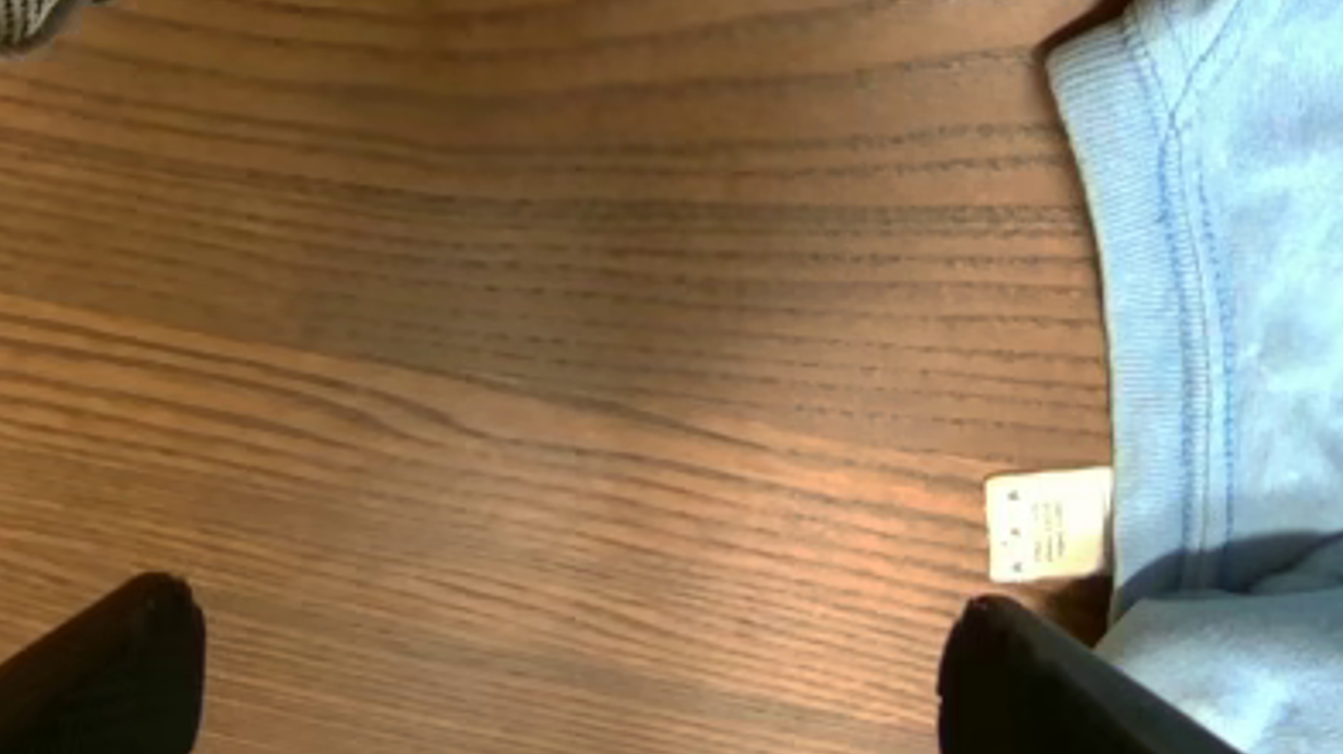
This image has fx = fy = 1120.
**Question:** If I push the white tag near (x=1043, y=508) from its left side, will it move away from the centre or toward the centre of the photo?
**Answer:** away from the centre

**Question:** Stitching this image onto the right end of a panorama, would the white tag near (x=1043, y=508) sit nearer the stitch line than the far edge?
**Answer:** no

